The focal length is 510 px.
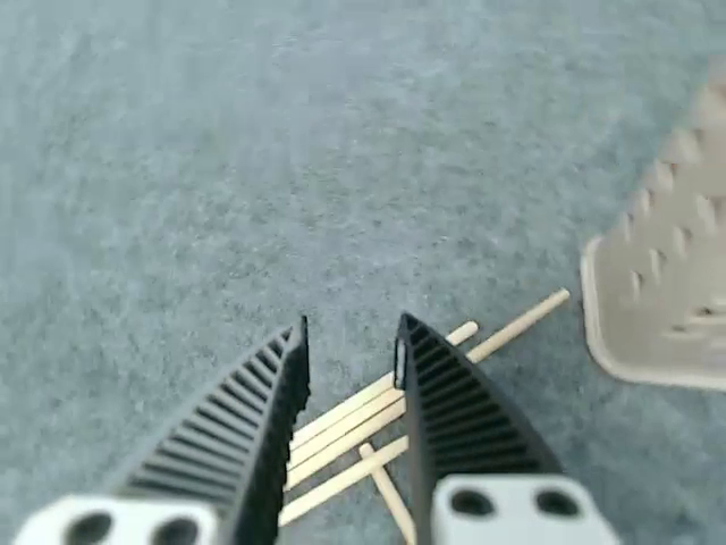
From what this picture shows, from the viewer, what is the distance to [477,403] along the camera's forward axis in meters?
0.097

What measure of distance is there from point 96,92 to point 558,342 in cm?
30.4

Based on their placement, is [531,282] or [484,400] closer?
[484,400]

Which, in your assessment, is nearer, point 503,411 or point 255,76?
point 503,411

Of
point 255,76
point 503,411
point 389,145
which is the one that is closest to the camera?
point 503,411

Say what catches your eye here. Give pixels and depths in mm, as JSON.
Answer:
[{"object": "sticks", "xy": [374, 421], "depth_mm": 212}]

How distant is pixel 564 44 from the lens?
1.075ft

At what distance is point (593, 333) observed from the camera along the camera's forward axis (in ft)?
0.757

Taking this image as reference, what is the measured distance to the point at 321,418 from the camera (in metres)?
0.213

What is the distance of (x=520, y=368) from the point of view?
0.742 feet

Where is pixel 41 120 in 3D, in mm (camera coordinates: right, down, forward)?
(-193, -92, 309)

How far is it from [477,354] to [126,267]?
175 mm

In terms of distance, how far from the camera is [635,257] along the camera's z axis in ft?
0.652

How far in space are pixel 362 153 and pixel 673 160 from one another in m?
0.159

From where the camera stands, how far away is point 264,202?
0.273 meters

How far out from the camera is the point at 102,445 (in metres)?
0.213

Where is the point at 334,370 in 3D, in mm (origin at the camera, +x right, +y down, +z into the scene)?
(-12, 43, 227)

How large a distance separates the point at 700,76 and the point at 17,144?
1.342ft
